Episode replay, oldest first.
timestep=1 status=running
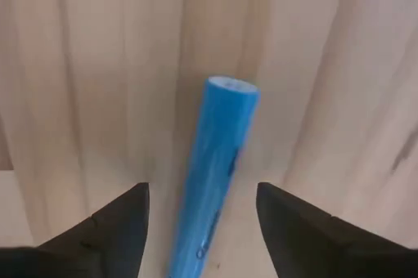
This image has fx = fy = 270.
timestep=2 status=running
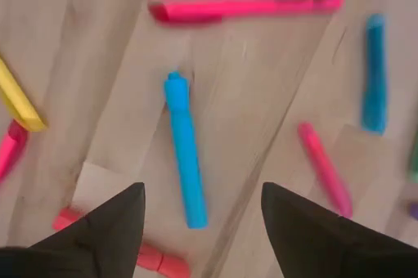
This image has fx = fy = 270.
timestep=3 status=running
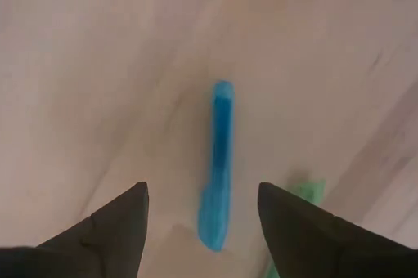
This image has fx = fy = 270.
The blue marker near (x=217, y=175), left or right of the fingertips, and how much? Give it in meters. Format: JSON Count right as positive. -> {"right_m": 0.009}
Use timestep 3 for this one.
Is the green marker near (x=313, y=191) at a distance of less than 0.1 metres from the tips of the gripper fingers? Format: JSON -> {"answer": true}
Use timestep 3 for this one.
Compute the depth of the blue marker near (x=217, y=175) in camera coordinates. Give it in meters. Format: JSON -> {"answer_m": 0.142}
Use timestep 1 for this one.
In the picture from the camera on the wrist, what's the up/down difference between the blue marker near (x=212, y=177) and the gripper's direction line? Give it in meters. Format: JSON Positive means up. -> {"up_m": 0.012}
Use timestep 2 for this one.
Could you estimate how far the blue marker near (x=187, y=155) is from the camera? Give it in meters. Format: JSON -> {"answer_m": 0.202}
